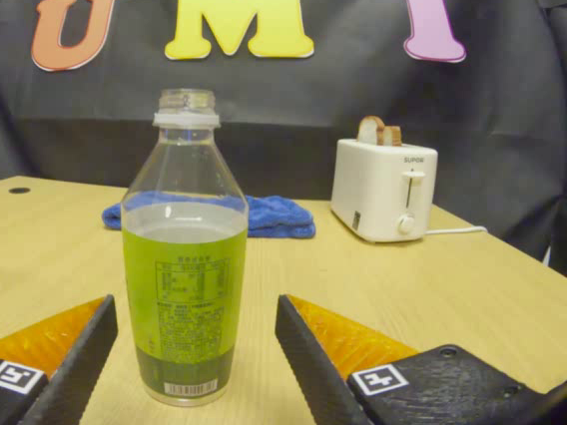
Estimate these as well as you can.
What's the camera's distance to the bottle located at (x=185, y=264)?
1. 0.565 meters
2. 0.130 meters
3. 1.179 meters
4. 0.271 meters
2
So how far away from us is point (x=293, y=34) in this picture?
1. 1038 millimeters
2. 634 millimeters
2
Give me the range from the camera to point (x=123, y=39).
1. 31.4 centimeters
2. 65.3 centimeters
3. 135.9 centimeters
2
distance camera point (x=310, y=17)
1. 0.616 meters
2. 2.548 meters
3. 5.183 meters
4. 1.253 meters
1
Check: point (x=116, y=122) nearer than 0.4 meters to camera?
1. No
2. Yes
1
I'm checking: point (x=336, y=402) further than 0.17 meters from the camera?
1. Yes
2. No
2
